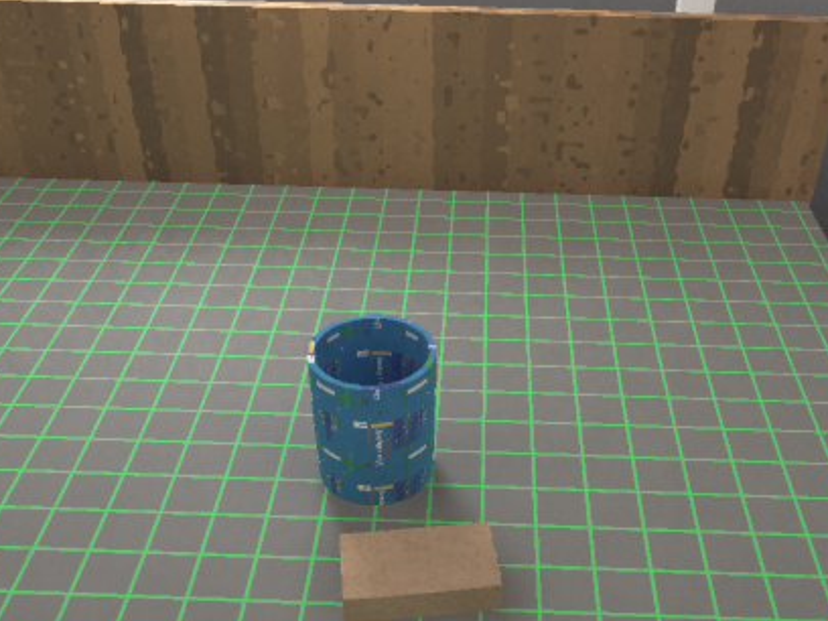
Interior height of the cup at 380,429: 4.2 in
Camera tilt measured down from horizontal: 33°
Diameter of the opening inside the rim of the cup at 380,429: 3.4 in
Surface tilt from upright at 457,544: 90°
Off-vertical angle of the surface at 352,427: 1°
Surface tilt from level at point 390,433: 89°
